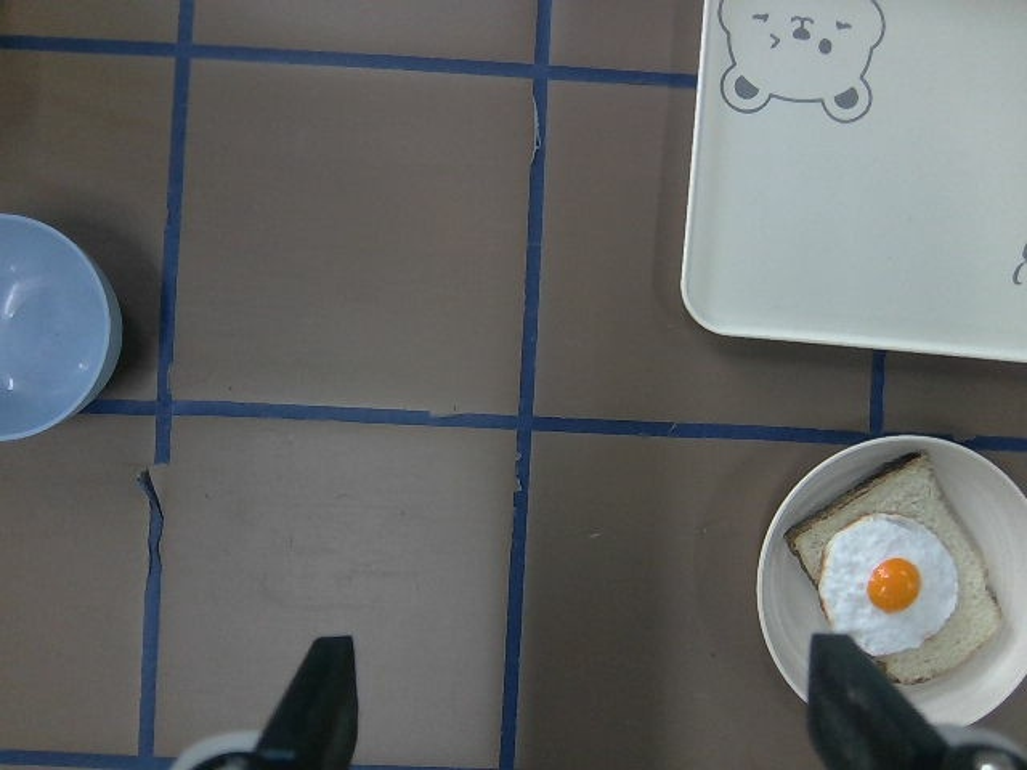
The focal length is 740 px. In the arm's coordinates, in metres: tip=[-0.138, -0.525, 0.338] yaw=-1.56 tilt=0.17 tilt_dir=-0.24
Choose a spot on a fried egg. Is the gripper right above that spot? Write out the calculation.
Fried egg: at (889, 578)
Where the gripper would land: (520, 499)
Gap right in the picture ≈ 0.233 m
Gap up in the picture ≈ -0.053 m
Picture right, in the arm's axes = (cos(yaw), sin(yaw)) = (cos(-1.56), sin(-1.56)) = (0.011, -1.000)
Picture up, in the arm's axes = (-sin(yaw), cos(yaw)) = (1.000, 0.011)
Move = gap right * picture right + gap up * picture up = 0.233 * (0.011, -1.000) + (-0.053) * (1.000, 0.011) = (-0.050, -0.234) m
Target = tip + move = (-0.138, -0.525) + (-0.050, -0.234) = (-0.188, -0.759) m
Distance to move = sqrt((-0.050)^2 + (-0.234)^2) = 0.239 m
Lined up (within 0.02 m)? 0.239 >= 0.02, so no
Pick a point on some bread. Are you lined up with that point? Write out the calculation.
Bread: at (904, 488)
Where the gripper would land: (520, 499)
Gap right in the picture ≈ 0.251 m
Gap up in the picture ≈ 0.002 m
Picture right, in the arm's axes = (cos(yaw), sin(yaw)) = (cos(-1.56), sin(-1.56)) = (0.011, -1.000)
Picture up, in the arm's axes = (-sin(yaw), cos(yaw)) = (1.000, 0.011)
Move = gap right * picture right + gap up * picture up = 0.251 * (0.011, -1.000) + 0.002 * (1.000, 0.011) = (0.005, -0.251) m
Target = tip + move = (-0.138, -0.525) + (0.005, -0.251) = (-0.133, -0.776) m
Distance to move = sqrt(0.005^2 + (-0.251)^2) = 0.251 m
Lined up (within 0.02 m)? 0.251 >= 0.02, so no
